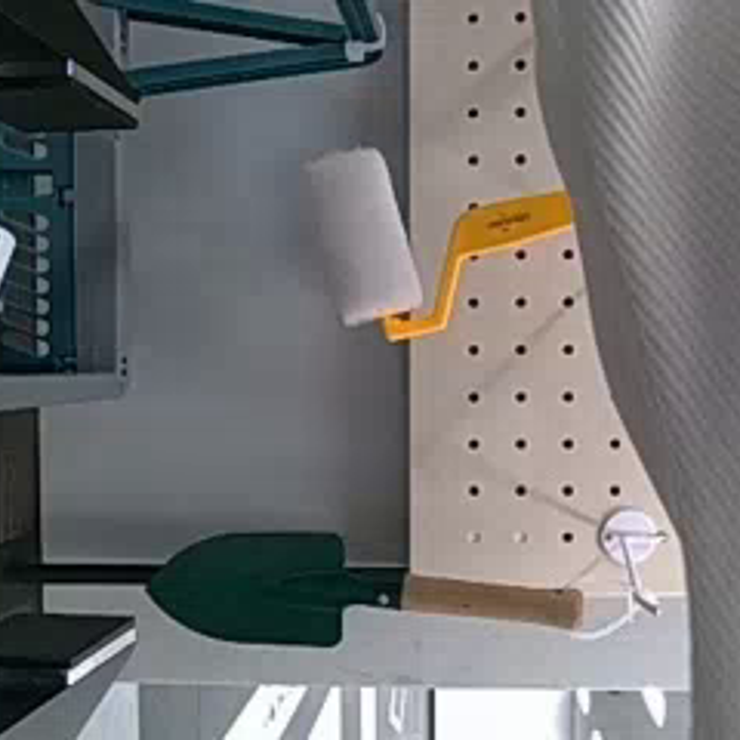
- Planning a pinch grasp on the white paint roller located at <374, 285>: how wide is it? (in m)
- approximately 0.040 metres
- What is the longest measurement of the white paint roller located at <374, 285>? (in m)
- approximately 0.083 metres
